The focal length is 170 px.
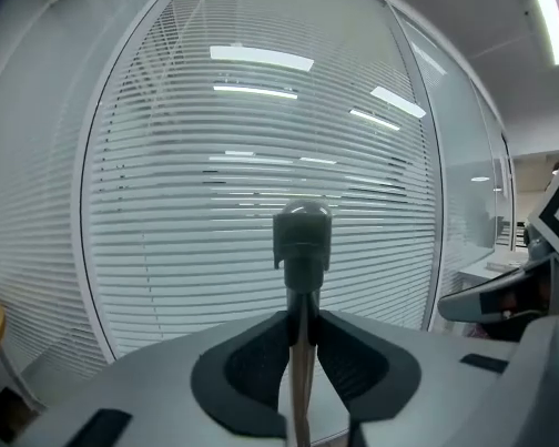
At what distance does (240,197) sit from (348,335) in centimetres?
28.1

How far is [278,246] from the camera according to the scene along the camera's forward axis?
90 millimetres

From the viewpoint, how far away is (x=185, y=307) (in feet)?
0.957

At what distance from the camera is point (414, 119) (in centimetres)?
40.8

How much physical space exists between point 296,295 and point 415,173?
562 mm

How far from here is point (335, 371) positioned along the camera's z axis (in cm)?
7.2

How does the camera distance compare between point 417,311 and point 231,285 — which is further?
point 417,311

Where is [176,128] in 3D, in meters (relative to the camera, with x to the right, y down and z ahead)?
(-0.199, -0.180, 0.278)

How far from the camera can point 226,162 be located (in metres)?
0.300

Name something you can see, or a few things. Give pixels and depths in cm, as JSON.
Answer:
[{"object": "thin shaft", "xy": [302, 373], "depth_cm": 9.3}]

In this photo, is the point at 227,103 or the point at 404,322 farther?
the point at 404,322

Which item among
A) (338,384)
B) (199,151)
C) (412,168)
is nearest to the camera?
(338,384)

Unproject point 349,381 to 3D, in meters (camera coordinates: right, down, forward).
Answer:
(0.033, 0.080, 0.060)

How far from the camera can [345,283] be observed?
358 millimetres

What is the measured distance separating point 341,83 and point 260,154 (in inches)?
11.52

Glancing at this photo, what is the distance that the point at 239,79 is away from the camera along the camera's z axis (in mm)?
294

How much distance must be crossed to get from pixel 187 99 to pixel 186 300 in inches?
15.38

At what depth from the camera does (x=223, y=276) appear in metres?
0.303
